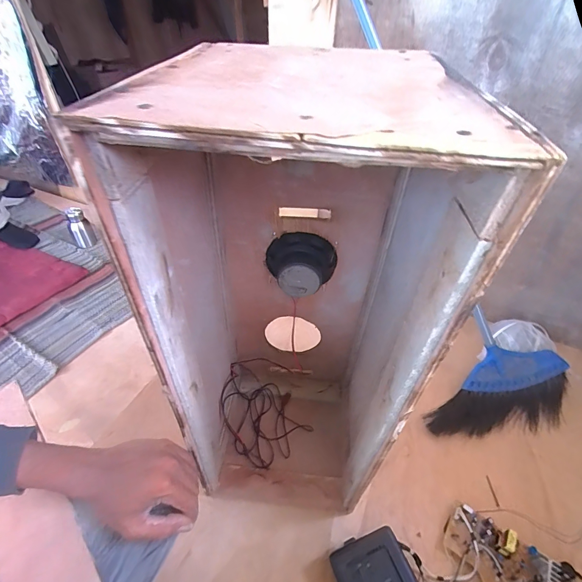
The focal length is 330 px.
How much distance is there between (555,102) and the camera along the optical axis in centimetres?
60.0

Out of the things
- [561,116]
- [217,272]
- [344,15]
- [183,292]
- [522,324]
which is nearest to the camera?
[183,292]

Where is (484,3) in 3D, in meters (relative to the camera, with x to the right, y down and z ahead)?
(0.337, -0.501, 0.573)

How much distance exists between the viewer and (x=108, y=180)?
205mm

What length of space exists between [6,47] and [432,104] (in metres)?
1.549

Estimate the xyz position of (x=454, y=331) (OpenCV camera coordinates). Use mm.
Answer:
(126, 31, 253)

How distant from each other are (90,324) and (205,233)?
26.74 inches

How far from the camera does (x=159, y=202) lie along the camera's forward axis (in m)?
0.282

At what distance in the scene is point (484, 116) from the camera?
205 millimetres

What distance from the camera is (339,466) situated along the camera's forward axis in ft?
2.041

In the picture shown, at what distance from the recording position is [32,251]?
1.141 meters

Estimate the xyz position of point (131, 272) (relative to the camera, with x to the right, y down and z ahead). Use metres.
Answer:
(-0.122, -0.014, 0.252)

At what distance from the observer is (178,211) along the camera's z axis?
333 millimetres

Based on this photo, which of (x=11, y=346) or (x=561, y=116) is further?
(x=11, y=346)

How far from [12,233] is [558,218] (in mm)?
1650

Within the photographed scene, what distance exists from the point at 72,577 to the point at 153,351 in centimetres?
27.4

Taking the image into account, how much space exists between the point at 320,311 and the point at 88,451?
0.403 m

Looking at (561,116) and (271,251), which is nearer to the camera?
(271,251)

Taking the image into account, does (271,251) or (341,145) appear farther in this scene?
(271,251)

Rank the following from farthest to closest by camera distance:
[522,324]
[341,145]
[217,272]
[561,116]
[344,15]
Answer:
[522,324] → [344,15] → [561,116] → [217,272] → [341,145]

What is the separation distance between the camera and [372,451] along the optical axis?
1.398 ft

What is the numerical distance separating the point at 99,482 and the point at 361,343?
17.12 inches

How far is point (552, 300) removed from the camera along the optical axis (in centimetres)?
81.6
